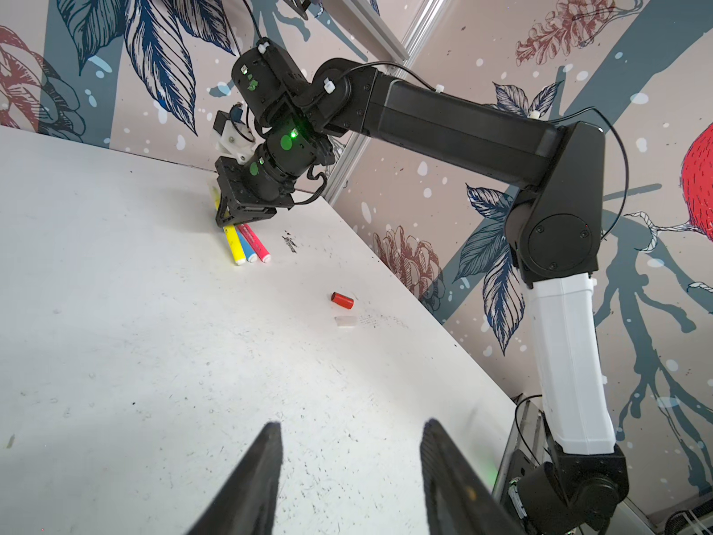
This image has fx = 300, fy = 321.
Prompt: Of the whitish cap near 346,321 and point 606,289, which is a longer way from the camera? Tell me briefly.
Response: Point 606,289 sits farther back.

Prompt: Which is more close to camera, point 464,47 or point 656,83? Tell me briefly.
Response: Point 656,83 is closer to the camera.

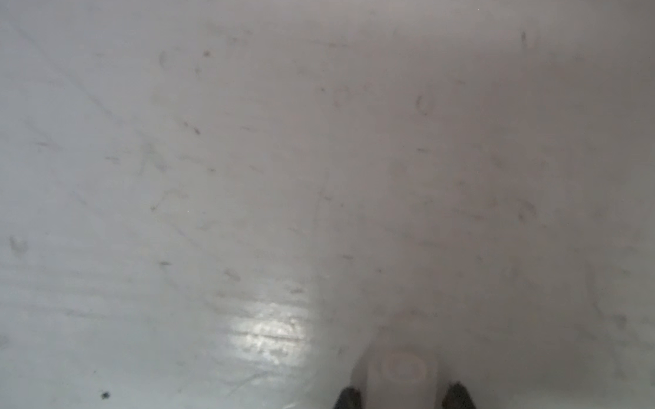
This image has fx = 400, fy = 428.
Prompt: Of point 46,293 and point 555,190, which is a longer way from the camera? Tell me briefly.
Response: Point 46,293 sits farther back.

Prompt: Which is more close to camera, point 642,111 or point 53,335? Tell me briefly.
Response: Point 642,111 is closer to the camera.

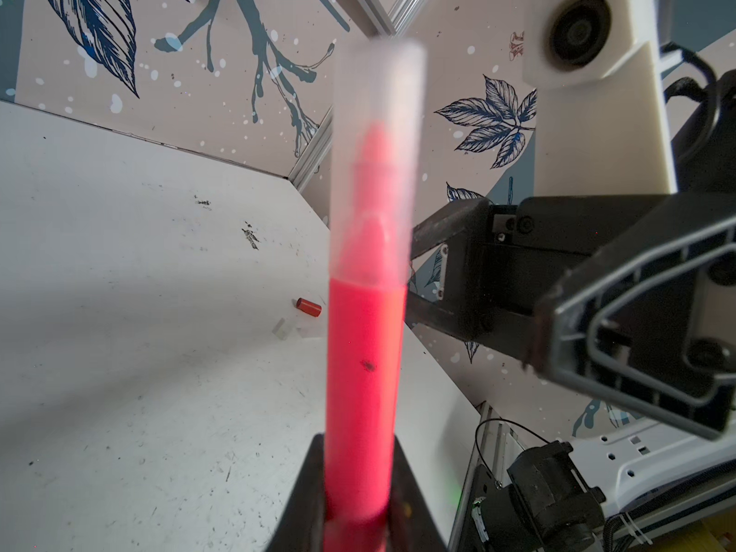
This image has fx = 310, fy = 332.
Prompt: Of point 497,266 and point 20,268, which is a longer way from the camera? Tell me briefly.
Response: Point 20,268 sits farther back.

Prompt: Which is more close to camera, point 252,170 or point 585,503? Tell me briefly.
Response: Point 585,503 is closer to the camera.

